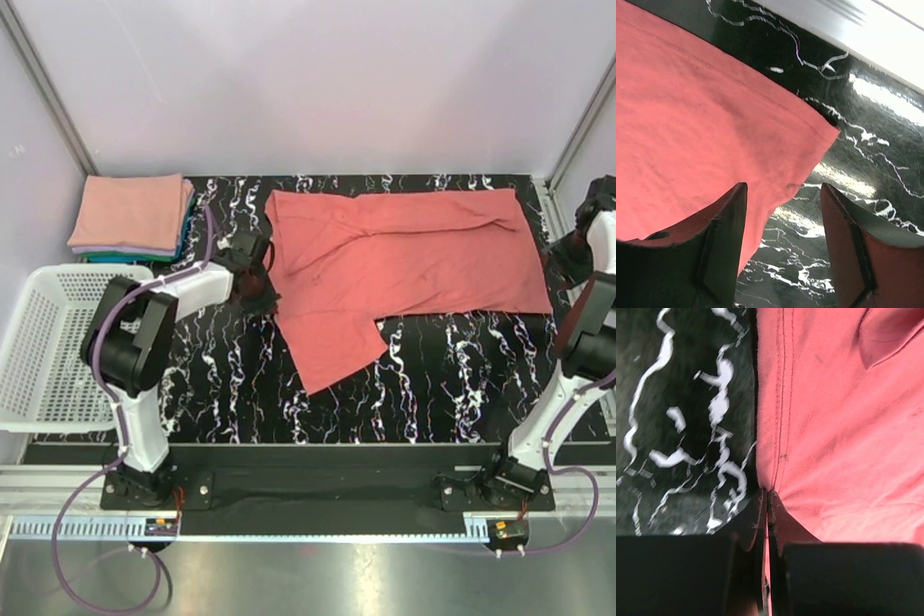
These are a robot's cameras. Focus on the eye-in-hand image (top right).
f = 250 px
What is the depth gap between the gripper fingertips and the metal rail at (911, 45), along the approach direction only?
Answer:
9.9cm.
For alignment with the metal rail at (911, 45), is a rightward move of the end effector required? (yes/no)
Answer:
Yes.
